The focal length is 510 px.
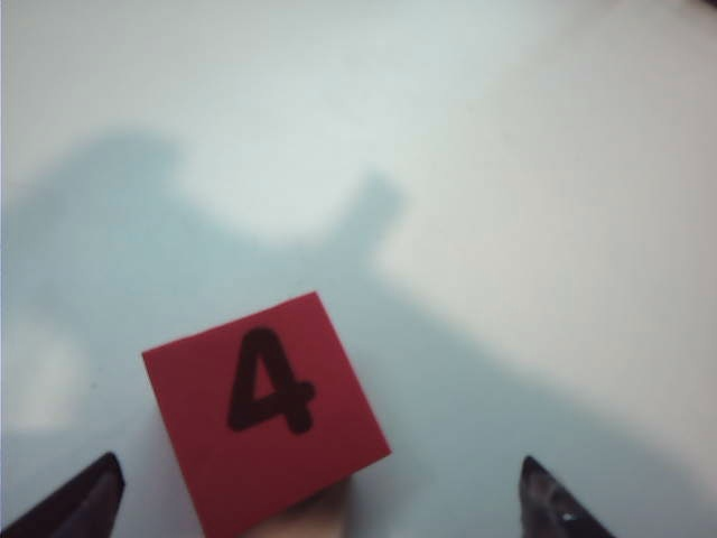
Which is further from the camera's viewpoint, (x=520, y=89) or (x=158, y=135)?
(x=520, y=89)

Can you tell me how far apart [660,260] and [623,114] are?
100 millimetres

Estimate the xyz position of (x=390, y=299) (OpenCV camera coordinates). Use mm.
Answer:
(9, 12, 213)

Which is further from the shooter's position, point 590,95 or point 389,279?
point 590,95

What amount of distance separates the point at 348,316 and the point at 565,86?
0.207m

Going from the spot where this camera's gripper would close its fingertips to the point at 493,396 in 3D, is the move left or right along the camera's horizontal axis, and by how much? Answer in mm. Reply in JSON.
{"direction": "right", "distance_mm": 60}

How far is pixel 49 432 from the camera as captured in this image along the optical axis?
161mm

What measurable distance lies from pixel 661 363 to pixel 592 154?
120mm

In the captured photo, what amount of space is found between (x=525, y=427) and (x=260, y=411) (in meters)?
0.118

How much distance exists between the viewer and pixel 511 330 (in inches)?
8.69

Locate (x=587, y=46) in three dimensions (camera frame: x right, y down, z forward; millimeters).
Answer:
(142, -145, 331)

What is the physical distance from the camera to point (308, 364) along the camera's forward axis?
0.140 m

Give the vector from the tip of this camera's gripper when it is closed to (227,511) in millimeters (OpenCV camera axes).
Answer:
(-24, 19, 25)

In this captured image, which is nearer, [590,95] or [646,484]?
[646,484]

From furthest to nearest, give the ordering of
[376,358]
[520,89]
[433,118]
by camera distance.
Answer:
[520,89]
[433,118]
[376,358]

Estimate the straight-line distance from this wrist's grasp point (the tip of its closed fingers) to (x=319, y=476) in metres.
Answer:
0.036

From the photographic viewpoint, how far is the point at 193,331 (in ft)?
0.611

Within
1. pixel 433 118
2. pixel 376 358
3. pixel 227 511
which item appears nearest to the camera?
pixel 227 511

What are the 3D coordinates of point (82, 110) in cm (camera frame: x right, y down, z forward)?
(-12.0, -6.7, 21.6)

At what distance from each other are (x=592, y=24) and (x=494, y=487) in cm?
30.9

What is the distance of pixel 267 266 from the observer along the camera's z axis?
20.5 centimetres

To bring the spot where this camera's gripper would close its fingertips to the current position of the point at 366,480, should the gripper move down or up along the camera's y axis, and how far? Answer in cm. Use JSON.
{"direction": "down", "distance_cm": 3.6}

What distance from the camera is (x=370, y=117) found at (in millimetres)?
256

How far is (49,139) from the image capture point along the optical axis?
206mm

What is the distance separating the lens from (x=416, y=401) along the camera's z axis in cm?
19.5

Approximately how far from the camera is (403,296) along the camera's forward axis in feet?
0.704

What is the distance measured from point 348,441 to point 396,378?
2.61 inches
